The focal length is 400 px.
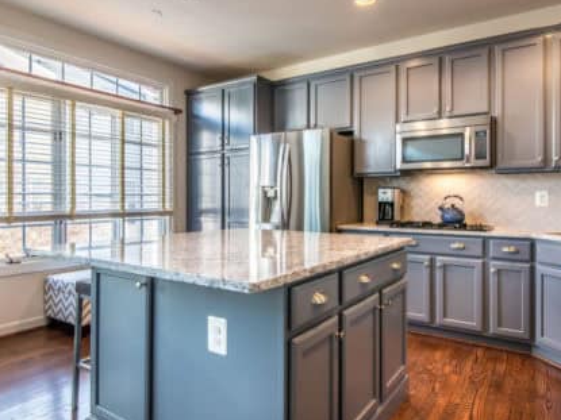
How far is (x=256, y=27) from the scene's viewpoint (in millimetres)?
3690

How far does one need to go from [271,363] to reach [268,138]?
10.1 ft

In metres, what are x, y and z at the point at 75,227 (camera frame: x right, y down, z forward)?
(-1.93, 0.17, 3.91)

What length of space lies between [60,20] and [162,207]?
202 centimetres

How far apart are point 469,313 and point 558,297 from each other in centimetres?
64

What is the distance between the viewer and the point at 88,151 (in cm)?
398

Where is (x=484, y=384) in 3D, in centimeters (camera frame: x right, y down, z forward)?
(127, 108, 236)

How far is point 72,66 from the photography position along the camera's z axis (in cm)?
395

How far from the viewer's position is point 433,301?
10.4ft

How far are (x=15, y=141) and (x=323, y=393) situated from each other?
132 inches

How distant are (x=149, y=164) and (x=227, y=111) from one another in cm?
106

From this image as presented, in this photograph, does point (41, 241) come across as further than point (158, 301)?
Yes

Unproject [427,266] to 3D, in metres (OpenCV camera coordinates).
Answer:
(1.21, 0.46, 3.16)

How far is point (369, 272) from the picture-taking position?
1778 mm

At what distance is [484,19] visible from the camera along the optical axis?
3.36 meters

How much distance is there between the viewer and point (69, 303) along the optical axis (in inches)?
138

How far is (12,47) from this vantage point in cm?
356

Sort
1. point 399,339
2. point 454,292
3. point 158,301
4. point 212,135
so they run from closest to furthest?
1. point 158,301
2. point 399,339
3. point 454,292
4. point 212,135

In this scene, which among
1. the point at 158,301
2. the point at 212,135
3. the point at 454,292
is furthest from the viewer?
the point at 212,135

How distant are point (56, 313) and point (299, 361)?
3.11 m

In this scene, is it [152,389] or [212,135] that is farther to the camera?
[212,135]

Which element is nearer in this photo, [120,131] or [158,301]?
[158,301]

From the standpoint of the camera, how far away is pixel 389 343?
6.55 feet
